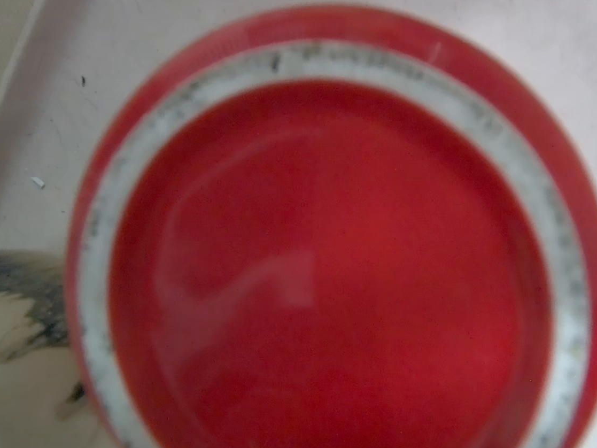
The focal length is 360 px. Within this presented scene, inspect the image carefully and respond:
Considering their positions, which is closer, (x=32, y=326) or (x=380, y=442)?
(x=380, y=442)

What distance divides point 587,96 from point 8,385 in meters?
0.180

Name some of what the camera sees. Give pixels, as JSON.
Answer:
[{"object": "red mug", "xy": [340, 280]}]

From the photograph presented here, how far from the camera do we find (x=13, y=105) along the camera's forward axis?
14.6cm

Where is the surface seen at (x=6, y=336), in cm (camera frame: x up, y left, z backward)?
(-2.6, 7.3, -9.9)

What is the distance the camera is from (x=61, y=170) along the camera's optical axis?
0.154m

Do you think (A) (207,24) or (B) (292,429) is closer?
(B) (292,429)

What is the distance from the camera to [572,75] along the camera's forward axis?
4.23 inches

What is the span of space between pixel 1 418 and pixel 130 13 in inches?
4.90

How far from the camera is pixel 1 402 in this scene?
0.302ft

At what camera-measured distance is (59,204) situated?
0.157 metres

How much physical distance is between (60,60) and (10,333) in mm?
98

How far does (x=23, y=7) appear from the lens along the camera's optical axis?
151 millimetres

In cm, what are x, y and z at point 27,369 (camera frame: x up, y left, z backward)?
(-3.4, 6.7, -9.8)

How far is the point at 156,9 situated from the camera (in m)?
0.136

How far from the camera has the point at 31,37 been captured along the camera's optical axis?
0.137 m

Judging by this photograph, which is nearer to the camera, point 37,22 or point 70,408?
point 70,408

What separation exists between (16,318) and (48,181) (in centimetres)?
7.1
